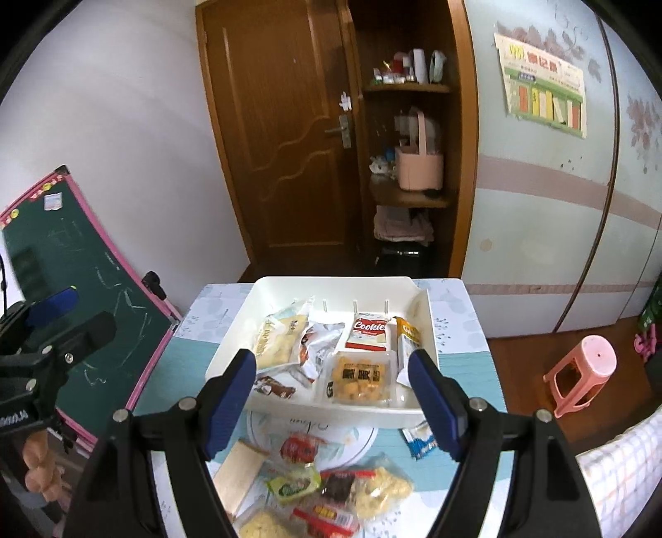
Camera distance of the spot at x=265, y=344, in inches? 16.0
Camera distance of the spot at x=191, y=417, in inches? 2.5
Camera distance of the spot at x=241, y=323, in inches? 16.3
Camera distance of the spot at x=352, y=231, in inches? 62.6
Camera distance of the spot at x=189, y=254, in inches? 46.5
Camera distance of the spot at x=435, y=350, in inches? 12.0
